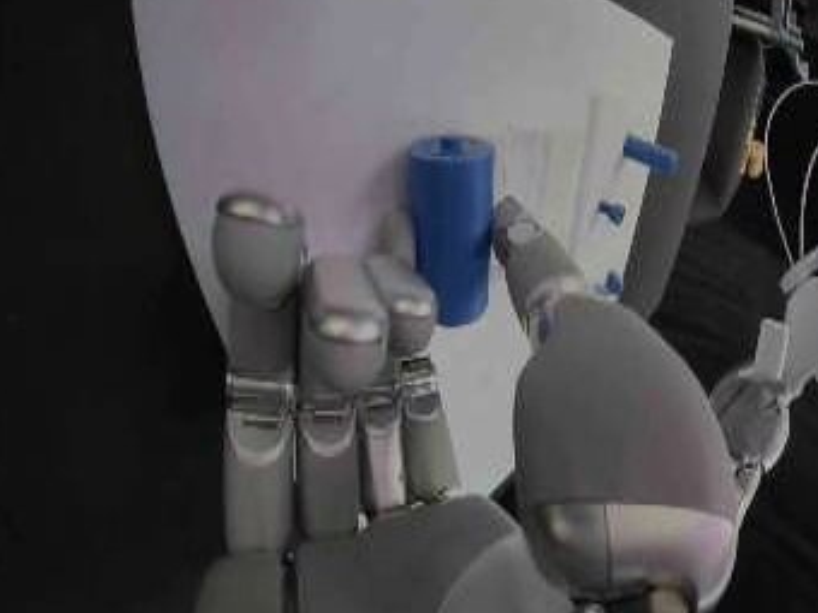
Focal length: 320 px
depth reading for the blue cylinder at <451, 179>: 103 mm
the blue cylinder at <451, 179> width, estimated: 27 mm
